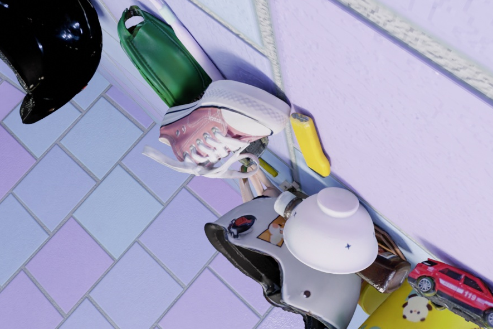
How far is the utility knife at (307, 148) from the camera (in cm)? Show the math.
Edges: (298, 112), (323, 177)
Actual size across the view ≈ 7.4 cm
Size in pixels = sqrt((323 - 298)^2 + (177 - 112)^2) = 70 px
Focal length ≈ 510 px
Distance from the camera = focal length * actual size / size in pixels = 510 * 7.4 / 70 = 53.9 cm
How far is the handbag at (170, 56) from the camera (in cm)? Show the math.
Edges: (124, 10), (194, 101)
Actual size across the view ≈ 14.8 cm
Size in pixels = sqrt((194 - 124)^2 + (101 - 10)^2) = 115 px
Distance from the camera = focal length * actual size / size in pixels = 510 * 14.8 / 115 = 65.6 cm
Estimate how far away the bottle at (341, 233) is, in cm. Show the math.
Edges: (277, 197), (406, 278)
Actual size across the view ≈ 20.5 cm
Size in pixels = sqrt((406 - 277)^2 + (278 - 197)^2) = 152 px
Distance from the camera = focal length * actual size / size in pixels = 510 * 20.5 / 152 = 68.8 cm
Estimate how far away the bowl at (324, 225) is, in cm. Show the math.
Edges: (283, 231), (375, 232)
Actual size across the view ≈ 11.2 cm
Size in pixels = sqrt((375 - 283)^2 + (232 - 231)^2) = 92 px
Distance from the camera = focal length * actual size / size in pixels = 510 * 11.2 / 92 = 62.1 cm
